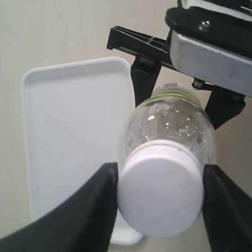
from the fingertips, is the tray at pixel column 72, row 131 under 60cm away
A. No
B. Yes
B.
